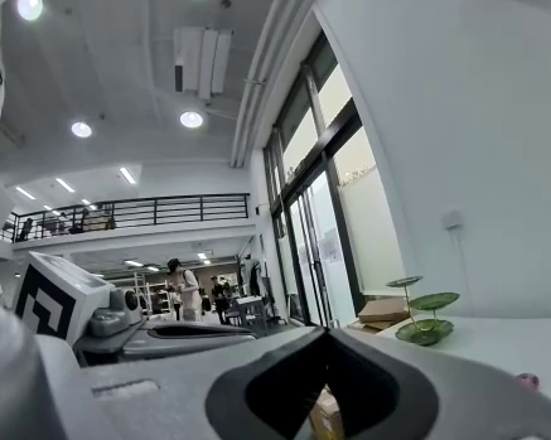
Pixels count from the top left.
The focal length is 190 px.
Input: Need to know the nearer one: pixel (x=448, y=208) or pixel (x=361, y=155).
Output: pixel (x=448, y=208)
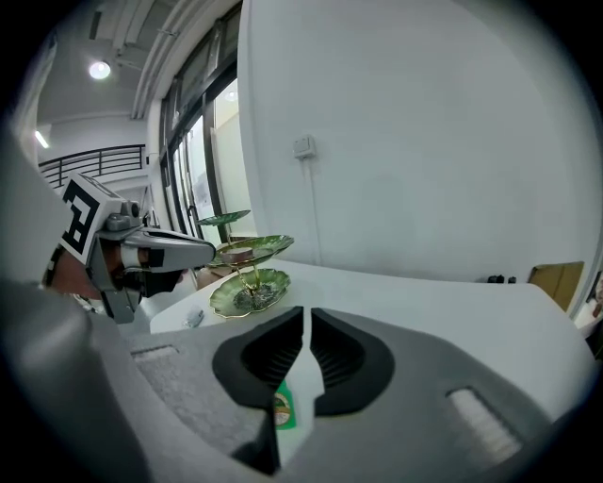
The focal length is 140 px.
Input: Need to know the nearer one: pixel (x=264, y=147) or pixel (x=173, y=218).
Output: pixel (x=264, y=147)
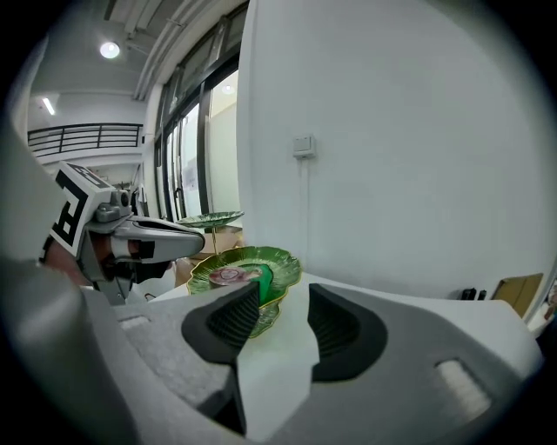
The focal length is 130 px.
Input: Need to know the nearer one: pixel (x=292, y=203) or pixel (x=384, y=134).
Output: pixel (x=384, y=134)
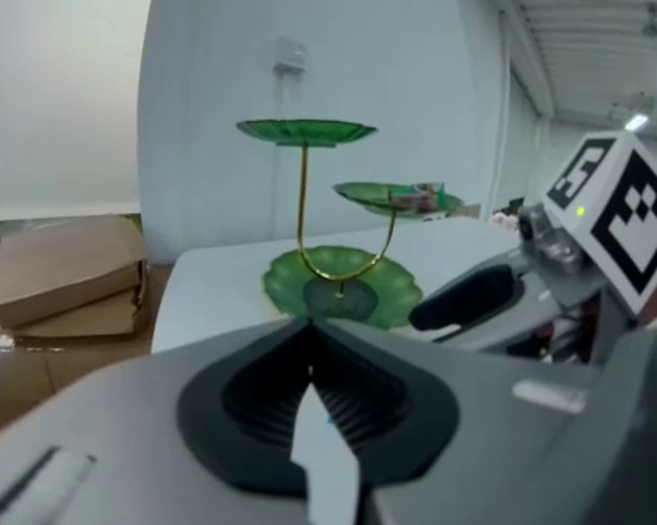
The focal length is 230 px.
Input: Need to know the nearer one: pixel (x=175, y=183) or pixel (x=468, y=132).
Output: pixel (x=175, y=183)
